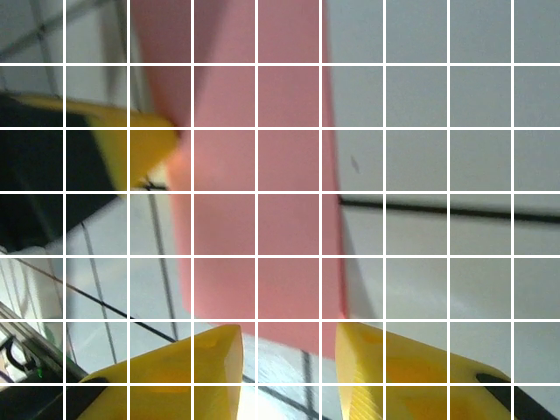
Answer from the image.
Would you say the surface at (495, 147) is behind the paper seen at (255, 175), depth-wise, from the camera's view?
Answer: No.
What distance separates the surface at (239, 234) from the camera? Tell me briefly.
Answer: Looks like 157 mm.
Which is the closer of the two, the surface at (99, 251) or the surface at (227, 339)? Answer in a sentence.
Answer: The surface at (227, 339) is in front.
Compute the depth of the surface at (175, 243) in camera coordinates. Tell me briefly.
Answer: Roughly 191 mm from the viewpoint.
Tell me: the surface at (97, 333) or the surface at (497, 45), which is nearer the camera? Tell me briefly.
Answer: The surface at (497, 45).
